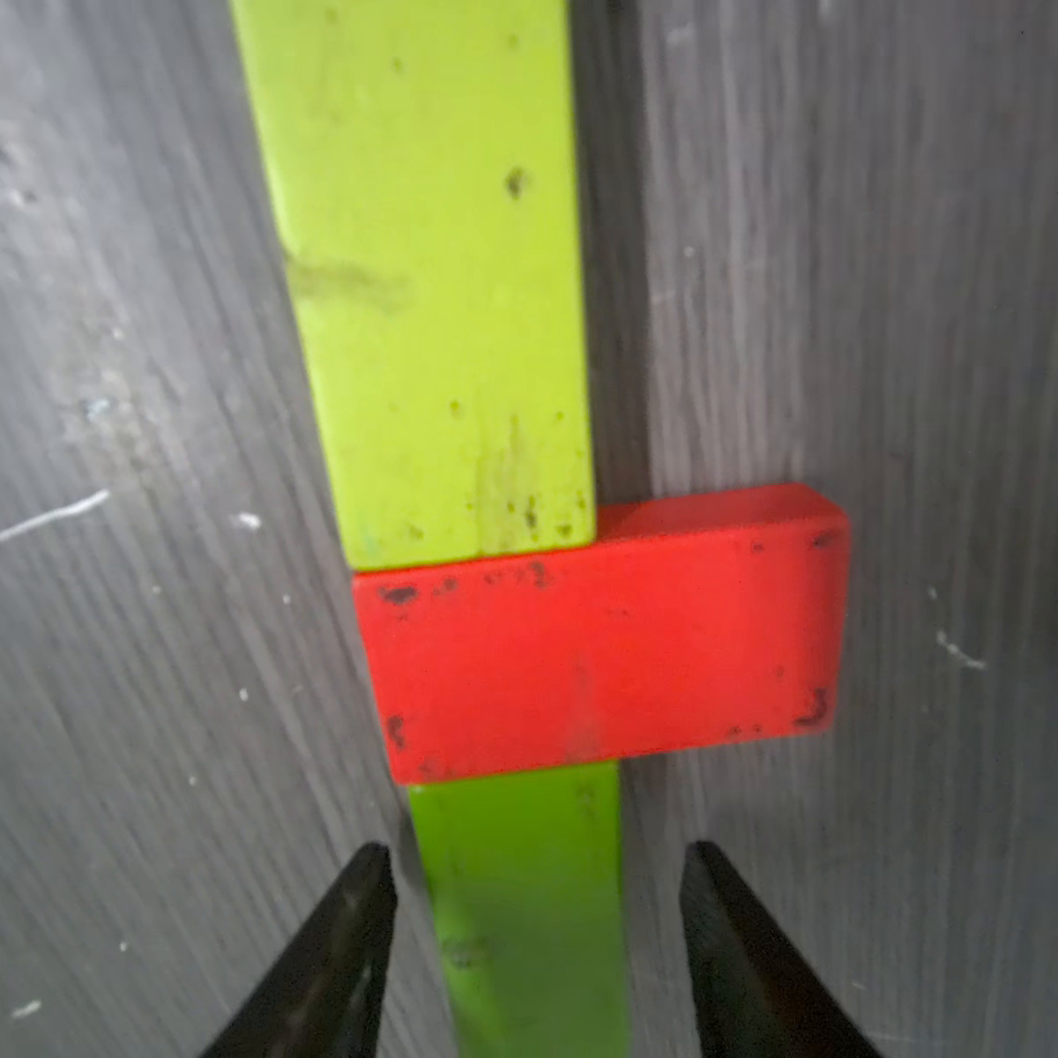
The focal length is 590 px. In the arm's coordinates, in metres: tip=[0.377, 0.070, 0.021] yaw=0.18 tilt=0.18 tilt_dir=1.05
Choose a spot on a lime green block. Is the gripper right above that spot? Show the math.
Lime green block: pixel (439, 275)
Going straight down, the gripper lands at: (552, 871)
Gap right in the picture ≈ -0.013 m
Gap up in the picture ≈ 0.083 m
Picture right, in the arm's axes = (cos(yaw), sin(yaw)) = (cos(0.18), sin(0.18)) = (0.984, 0.179)
Picture up, in the arm's axes = (-sin(yaw), cos(yaw)) = (-0.179, 0.984)
Move = gap right × picture right + gap up × picture up = -0.013 × (0.984, 0.179) + 0.083 × (-0.179, 0.984) = (-0.028, 0.079) m
Goal = tip + move = (0.377, 0.070) + (-0.028, 0.079) = (0.349, 0.149) m
Length of the move = √((-0.028)² + 0.079²) = 0.084 m
Lined up (within 0.02 m)? 0.084 ≥ 0.02, so no
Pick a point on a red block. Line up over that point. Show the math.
Red block: pixel (602, 642)
Going straight down, the gripper lands at: (552, 871)
Gap right in the picture ≈ 0.006 m
Gap up in the picture ≈ 0.042 m
Picture right, in the arm's axes = (cos(yaw), sin(yaw)) = (cos(0.18), sin(0.18)) = (0.984, 0.179)
Picture up, in the arm's axes = (-sin(yaw), cos(yaw)) = (-0.179, 0.984)
Move = gap right × picture right + gap up × picture up = 0.006 × (0.984, 0.179) + 0.042 × (-0.179, 0.984) = (-0.002, 0.042) m
Goal = tip + move = (0.377, 0.070) + (-0.002, 0.042) = (0.375, 0.112) m
Length of the move = √((-0.002)² + 0.042²) = 0.042 m
Lined up already (within 0.02 m)? 0.042 ≥ 0.02, so no
